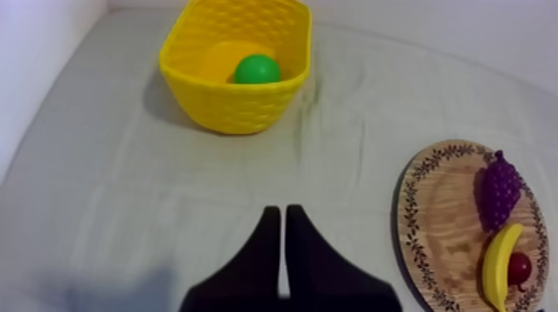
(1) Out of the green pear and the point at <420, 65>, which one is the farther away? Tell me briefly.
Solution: I can't find the green pear in this picture.
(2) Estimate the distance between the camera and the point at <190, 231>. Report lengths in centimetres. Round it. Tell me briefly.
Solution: Its depth is about 38 cm.
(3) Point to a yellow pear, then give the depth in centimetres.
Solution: I don't see any yellow pear in this image.
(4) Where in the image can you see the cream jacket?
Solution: No cream jacket in view, so I can't say.
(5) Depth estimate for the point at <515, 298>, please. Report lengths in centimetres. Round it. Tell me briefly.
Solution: About 36 cm.
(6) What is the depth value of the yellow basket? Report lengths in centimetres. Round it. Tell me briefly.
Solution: I'd say 39 cm.
